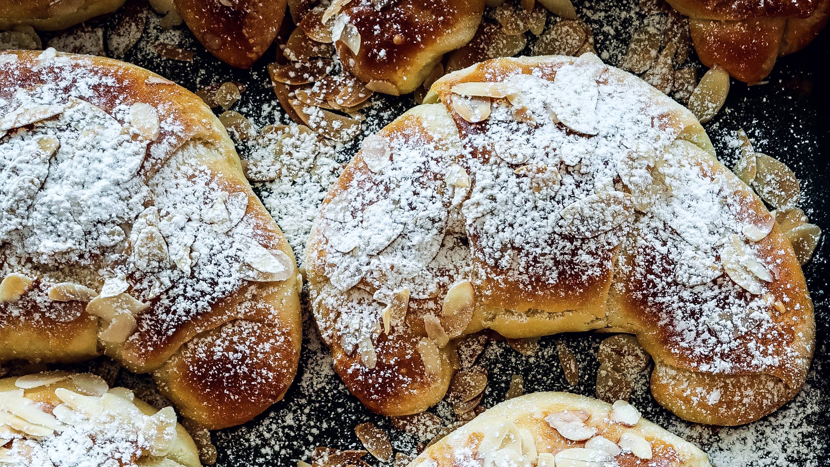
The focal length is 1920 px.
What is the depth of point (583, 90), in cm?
49.3
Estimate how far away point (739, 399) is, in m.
0.50
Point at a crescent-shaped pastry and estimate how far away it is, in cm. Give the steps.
Position in the image: (558, 244)
Endpoints: (320, 211), (802, 277)
Apparent size = √((802 − 320)² + (277 − 211)²) = 486 px
Actual size ≈ 12.5 cm
Distance = focal length × actual size ÷ apparent size = 1920 × 12.5 ÷ 486 = 49.4 cm
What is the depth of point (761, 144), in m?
0.52
